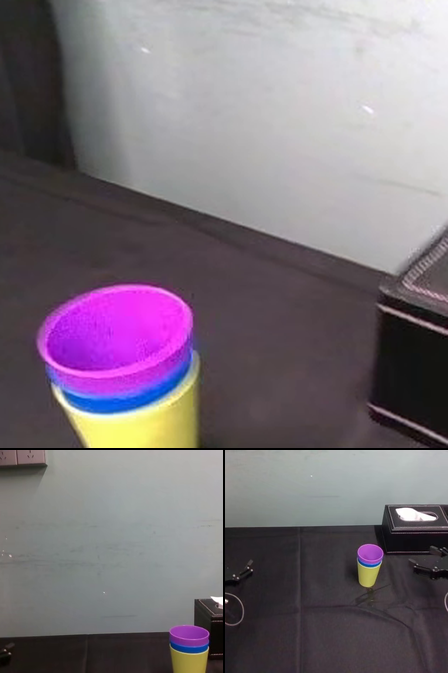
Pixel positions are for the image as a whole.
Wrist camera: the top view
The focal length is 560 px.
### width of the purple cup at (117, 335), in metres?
Looks like 0.064 metres.

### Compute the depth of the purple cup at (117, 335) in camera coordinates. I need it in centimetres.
Somewhere near 27.1 centimetres.

